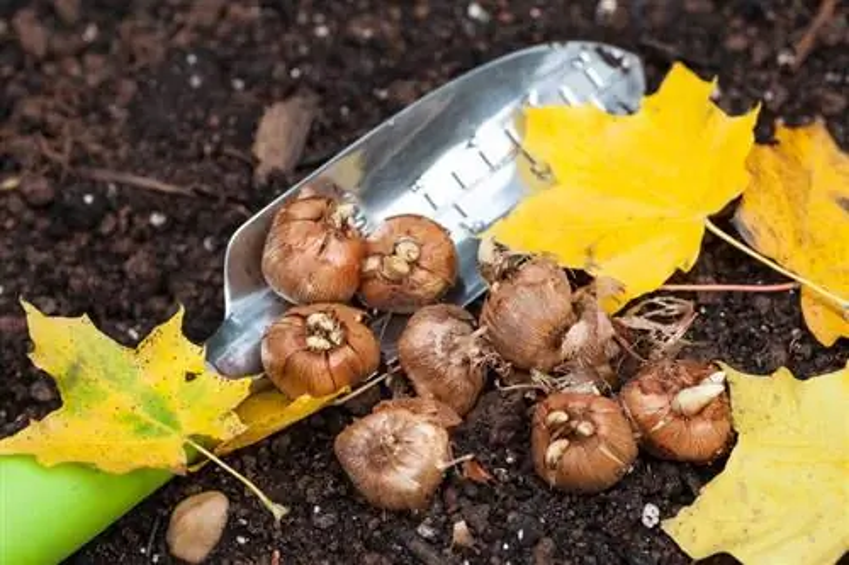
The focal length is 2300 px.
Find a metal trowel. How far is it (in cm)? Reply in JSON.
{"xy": [432, 175], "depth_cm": 72.7}
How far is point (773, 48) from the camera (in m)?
0.785
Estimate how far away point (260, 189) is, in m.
0.755
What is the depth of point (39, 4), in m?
0.806
